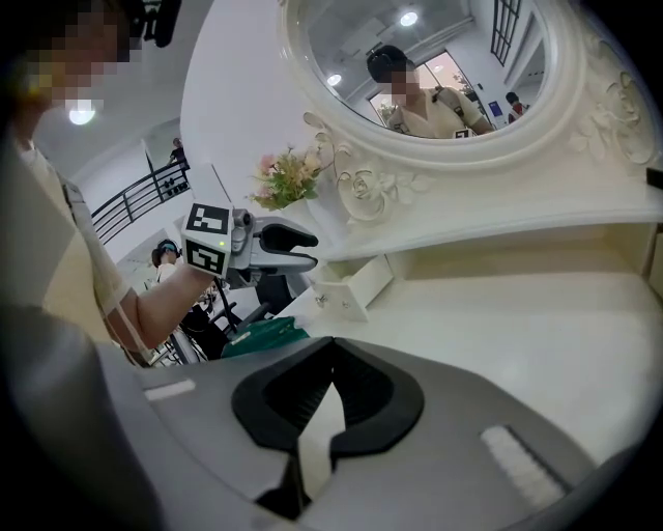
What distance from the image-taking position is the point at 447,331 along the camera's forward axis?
0.154 metres

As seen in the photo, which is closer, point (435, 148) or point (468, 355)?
point (468, 355)

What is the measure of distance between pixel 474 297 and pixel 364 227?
28.7 cm

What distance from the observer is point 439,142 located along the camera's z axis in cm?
18.3

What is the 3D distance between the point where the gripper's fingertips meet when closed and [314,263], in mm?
146

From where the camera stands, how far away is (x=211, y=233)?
6.32 inches

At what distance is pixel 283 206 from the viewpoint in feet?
1.285

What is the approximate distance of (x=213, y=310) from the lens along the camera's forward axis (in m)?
1.484

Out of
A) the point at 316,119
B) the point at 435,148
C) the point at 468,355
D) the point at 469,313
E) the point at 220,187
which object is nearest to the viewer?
the point at 468,355

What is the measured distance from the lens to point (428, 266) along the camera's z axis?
0.274 metres

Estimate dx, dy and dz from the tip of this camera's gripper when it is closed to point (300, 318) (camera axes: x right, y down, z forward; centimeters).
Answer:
(-7.3, 7.8, 23.3)

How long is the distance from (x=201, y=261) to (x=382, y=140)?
1.152 feet

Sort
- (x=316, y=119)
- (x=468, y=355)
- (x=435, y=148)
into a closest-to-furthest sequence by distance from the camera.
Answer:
(x=468, y=355) → (x=435, y=148) → (x=316, y=119)

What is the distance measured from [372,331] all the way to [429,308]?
8.9 centimetres

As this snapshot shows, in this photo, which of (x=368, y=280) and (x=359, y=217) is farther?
(x=359, y=217)

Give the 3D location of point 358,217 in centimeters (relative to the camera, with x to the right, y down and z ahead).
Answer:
(5.8, -11.2, 38.3)

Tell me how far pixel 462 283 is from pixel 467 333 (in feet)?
0.294

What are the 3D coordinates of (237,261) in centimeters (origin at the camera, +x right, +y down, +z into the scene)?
(-13.4, 0.0, 19.2)

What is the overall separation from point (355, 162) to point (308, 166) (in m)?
0.105

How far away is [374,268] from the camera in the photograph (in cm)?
25.6

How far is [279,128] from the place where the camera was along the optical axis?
0.371 m

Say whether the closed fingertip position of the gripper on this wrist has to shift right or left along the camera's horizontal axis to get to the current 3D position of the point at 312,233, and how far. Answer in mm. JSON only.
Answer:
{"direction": "left", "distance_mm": 35}

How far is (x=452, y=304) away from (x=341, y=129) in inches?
14.80

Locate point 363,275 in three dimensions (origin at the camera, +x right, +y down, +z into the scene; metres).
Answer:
(0.043, 0.022, 0.241)

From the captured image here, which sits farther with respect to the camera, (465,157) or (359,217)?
(359,217)

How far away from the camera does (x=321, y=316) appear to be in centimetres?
30.8

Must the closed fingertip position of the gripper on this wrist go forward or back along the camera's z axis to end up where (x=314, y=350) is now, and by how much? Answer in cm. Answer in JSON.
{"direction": "back", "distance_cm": 1.9}
